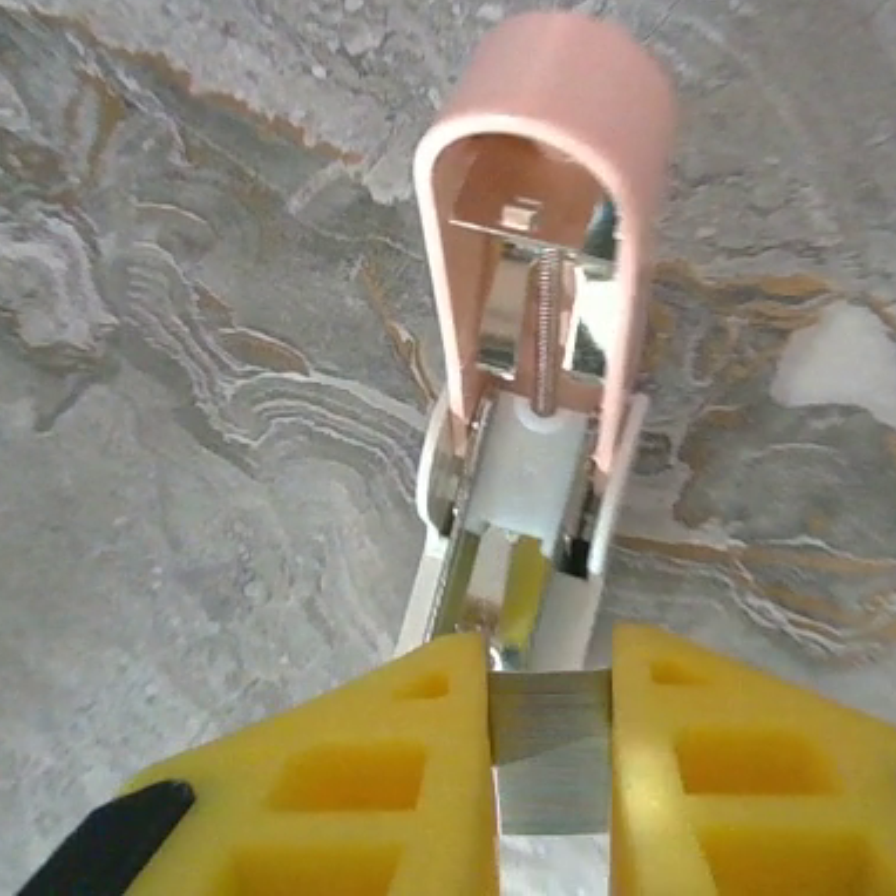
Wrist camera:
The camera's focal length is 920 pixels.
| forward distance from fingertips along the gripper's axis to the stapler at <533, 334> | 0.037 meters. |
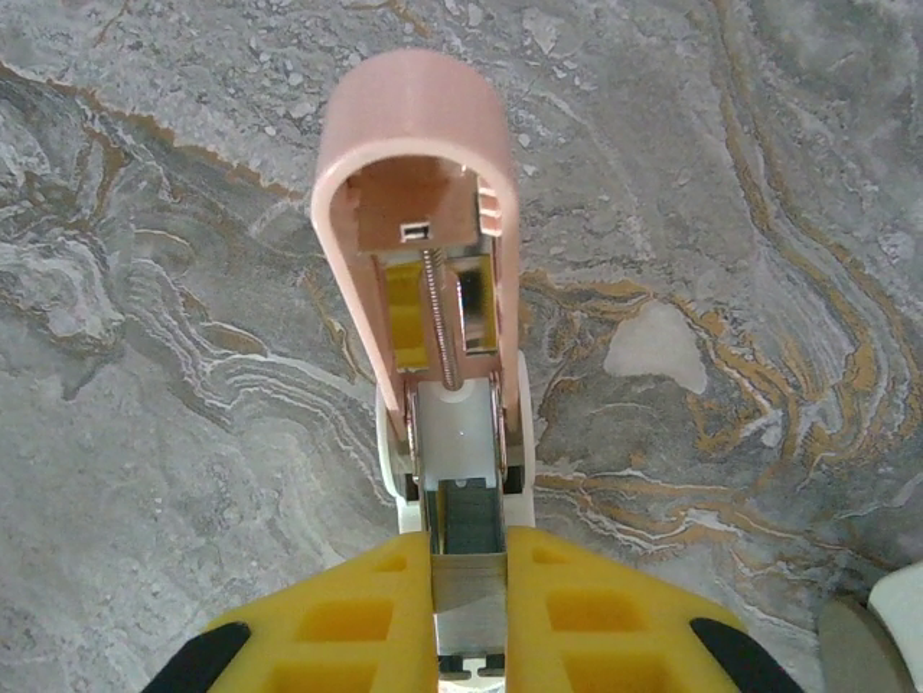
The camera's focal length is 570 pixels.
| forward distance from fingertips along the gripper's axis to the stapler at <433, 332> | 0.009 meters. |
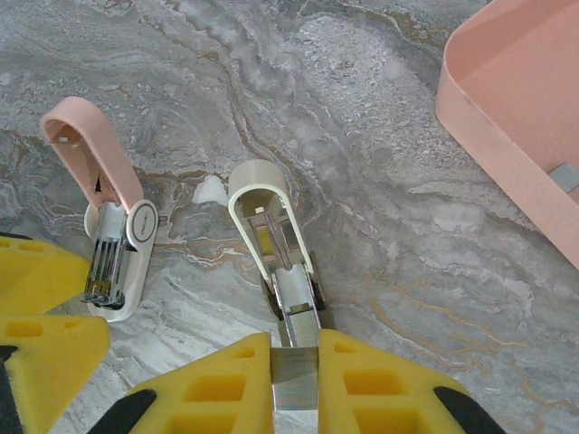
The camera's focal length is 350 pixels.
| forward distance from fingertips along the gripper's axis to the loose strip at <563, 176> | 0.093 meters. |
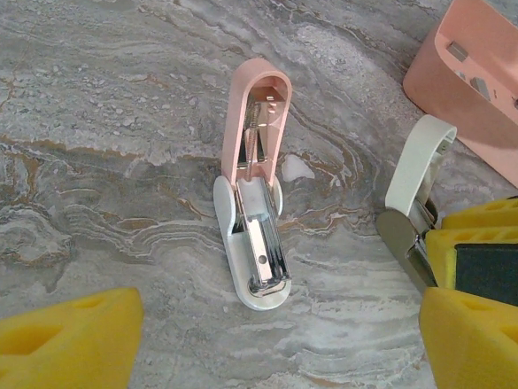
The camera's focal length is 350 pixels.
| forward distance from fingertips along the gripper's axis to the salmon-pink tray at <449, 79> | 0.184 meters. |
